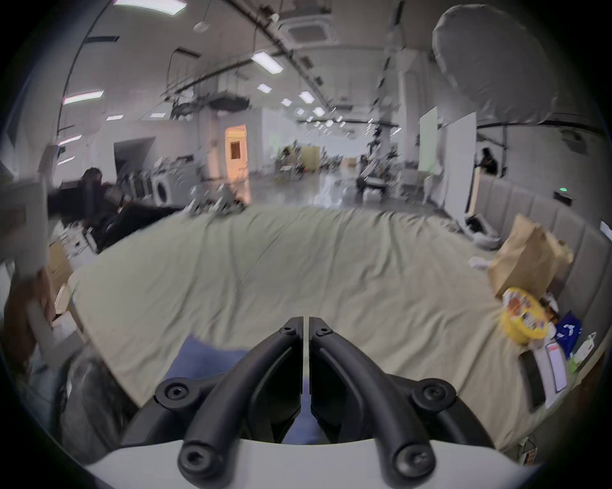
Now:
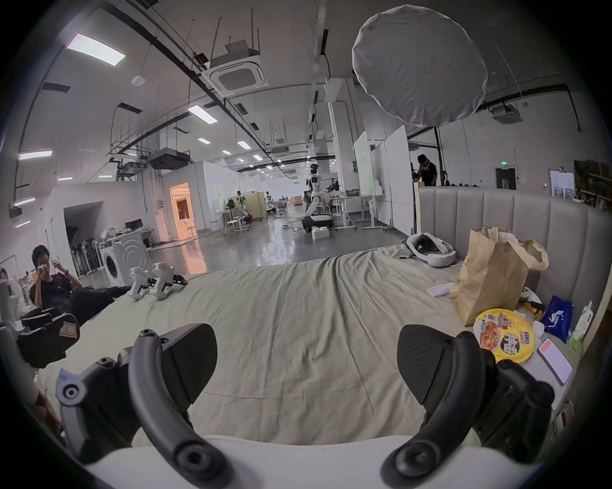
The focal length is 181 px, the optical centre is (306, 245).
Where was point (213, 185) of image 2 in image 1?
[270, 132]
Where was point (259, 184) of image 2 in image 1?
[316, 138]
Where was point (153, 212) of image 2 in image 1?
[206, 150]
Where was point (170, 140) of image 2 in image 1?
[230, 84]
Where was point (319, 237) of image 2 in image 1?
[370, 199]
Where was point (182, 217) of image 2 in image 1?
[234, 157]
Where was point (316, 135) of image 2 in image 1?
[382, 101]
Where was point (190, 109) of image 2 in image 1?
[255, 56]
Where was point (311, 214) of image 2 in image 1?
[366, 176]
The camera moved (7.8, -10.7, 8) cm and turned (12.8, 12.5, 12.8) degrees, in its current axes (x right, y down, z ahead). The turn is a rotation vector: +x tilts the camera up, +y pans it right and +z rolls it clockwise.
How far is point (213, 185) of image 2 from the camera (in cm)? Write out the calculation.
Same point in image 1: (270, 132)
Lens distortion: too large to triangulate
Depth by eye: about 639.0 cm
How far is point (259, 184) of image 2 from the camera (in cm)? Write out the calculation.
Same point in image 1: (316, 138)
Lens distortion: too large to triangulate
Depth by eye: about 692.5 cm
